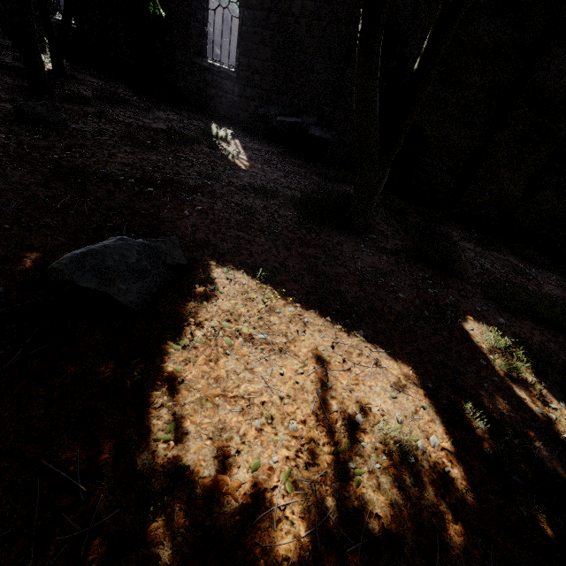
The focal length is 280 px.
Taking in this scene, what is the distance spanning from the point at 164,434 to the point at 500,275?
744cm

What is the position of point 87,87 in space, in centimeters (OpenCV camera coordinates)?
(-661, -661, 955)

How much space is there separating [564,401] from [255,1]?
1279 cm

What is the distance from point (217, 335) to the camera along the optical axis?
301 centimetres

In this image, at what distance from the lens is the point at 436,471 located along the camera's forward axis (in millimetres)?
2535

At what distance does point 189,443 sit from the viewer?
219 cm

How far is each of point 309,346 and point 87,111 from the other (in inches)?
352

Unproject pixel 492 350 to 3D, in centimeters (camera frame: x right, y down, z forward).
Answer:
(307, 99, 415)

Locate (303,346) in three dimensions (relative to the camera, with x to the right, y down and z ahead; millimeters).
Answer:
(240, 729, 3262)

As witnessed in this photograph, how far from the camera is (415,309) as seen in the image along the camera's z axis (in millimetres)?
4500

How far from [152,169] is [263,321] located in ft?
14.8

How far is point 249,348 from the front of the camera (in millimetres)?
3029

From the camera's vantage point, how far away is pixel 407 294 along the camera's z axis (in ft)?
15.7

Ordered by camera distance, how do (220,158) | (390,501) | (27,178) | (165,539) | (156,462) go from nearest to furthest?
(165,539) → (156,462) → (390,501) → (27,178) → (220,158)

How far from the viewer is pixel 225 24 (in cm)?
2792

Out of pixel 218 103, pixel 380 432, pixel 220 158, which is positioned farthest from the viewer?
pixel 218 103

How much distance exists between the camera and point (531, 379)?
3791 mm

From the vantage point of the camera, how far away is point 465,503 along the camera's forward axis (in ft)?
7.84

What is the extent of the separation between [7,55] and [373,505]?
52.3 ft

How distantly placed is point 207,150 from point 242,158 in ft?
3.26

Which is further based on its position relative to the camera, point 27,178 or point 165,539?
point 27,178

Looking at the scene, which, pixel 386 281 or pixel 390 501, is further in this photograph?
pixel 386 281

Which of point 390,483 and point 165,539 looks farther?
point 390,483
